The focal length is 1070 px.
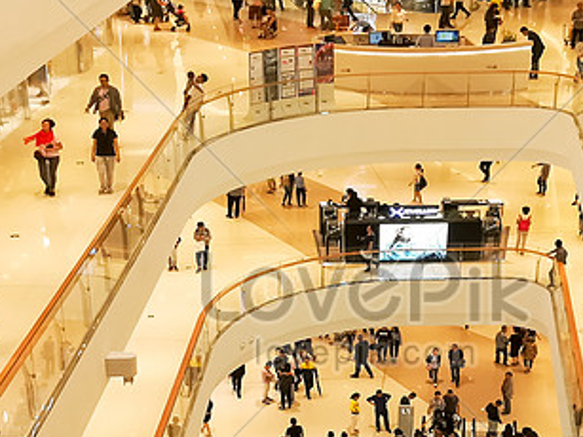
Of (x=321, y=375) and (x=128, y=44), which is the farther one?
(x=128, y=44)

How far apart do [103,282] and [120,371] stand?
2.89 feet

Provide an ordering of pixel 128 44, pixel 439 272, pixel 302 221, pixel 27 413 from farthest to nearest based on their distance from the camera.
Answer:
pixel 128 44, pixel 302 221, pixel 439 272, pixel 27 413

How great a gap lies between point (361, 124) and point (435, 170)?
582 centimetres

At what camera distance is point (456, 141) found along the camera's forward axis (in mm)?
16813

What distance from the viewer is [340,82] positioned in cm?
1646

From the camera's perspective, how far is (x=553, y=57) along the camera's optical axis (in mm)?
21321

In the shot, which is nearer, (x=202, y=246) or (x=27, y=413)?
(x=27, y=413)

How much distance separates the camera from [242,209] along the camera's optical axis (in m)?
19.5

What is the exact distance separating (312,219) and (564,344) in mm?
6438

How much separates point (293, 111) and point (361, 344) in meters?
4.33

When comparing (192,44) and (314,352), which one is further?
(192,44)

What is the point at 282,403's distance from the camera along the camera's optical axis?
1697cm

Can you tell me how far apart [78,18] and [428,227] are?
8182 mm

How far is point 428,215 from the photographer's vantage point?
1651cm

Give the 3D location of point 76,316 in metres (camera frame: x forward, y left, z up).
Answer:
(8.46, 1.67, -0.78)

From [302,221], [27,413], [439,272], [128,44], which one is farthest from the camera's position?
[128,44]

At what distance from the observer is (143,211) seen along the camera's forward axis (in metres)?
11.0

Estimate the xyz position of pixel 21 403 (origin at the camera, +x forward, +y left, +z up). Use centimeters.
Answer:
(710, 177, -123)

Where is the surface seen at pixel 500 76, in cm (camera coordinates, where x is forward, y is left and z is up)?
(1652, -323, 217)

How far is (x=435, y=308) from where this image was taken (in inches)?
648

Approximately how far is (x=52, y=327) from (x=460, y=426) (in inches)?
341

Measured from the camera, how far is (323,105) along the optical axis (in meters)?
16.2
